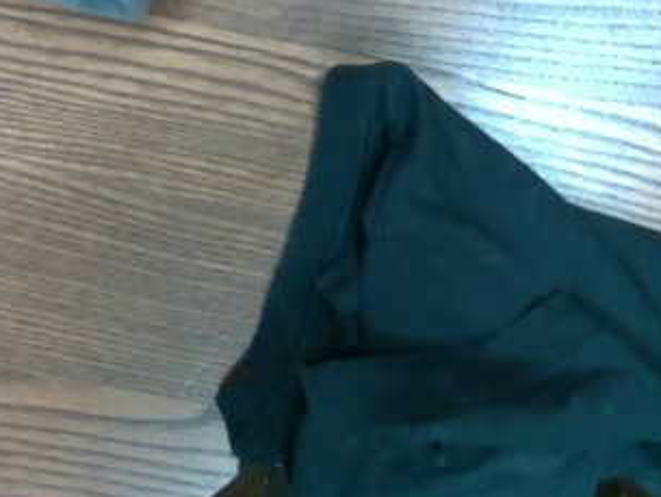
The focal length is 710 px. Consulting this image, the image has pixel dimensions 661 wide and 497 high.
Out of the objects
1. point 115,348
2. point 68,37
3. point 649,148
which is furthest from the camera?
point 115,348

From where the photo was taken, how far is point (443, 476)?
12.22 inches

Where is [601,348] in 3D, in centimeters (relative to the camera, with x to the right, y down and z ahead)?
(11.7, 4.3, 29.1)

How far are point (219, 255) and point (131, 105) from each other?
0.07 m

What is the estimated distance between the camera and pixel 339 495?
0.31 metres

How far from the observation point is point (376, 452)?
1.001ft

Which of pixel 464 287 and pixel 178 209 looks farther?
pixel 178 209

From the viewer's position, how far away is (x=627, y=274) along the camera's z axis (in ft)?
0.94

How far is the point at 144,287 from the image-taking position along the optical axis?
1.059ft

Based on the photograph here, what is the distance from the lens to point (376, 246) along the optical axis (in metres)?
0.29

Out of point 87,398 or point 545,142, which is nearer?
point 545,142

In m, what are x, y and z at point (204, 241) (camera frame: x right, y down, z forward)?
(-0.052, -0.003, 0.316)

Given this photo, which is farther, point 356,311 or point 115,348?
point 115,348

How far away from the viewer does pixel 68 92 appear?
0.31 metres

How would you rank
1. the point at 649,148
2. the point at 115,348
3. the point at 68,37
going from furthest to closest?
the point at 115,348, the point at 68,37, the point at 649,148

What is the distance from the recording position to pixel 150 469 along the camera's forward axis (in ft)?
1.11

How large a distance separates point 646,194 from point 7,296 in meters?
0.28

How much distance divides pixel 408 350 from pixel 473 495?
0.256 feet

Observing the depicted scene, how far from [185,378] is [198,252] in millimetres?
58

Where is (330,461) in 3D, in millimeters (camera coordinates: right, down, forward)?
(1, 92, 308)

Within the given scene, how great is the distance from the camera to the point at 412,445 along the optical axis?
301 millimetres

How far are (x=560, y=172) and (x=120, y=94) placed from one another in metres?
0.19

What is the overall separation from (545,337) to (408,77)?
124mm
